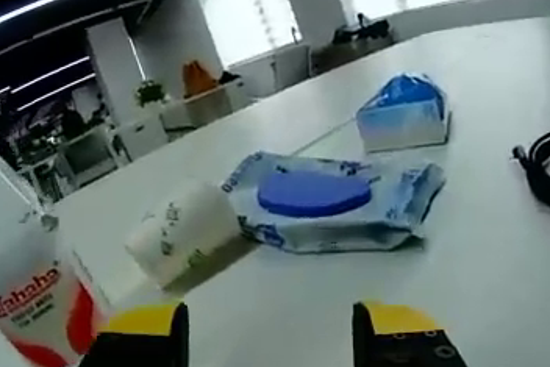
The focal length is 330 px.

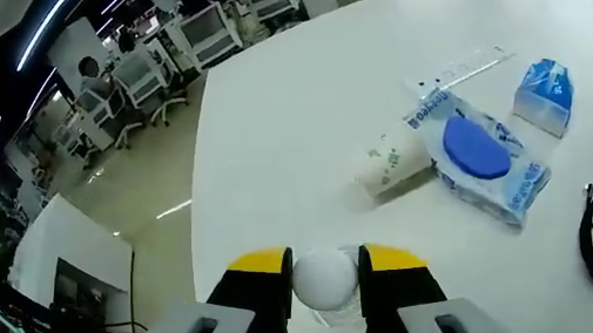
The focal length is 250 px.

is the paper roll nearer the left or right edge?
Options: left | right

right

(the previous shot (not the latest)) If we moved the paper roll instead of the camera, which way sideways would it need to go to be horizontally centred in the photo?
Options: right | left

right

